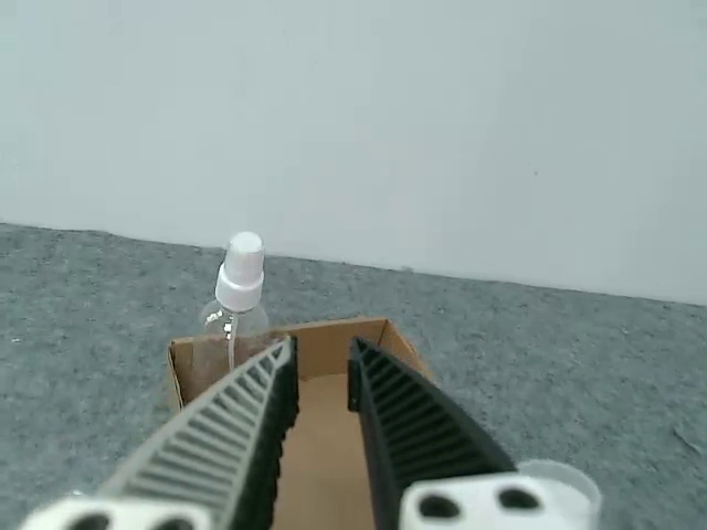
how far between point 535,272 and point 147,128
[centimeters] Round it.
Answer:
Best guess: 47 cm.
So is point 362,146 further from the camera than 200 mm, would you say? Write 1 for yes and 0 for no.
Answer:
1
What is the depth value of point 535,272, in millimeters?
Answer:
Around 620 mm.
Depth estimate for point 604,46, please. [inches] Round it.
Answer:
It's roughly 18 in from the lens.
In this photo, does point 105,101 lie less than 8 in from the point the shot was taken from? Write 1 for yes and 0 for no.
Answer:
0
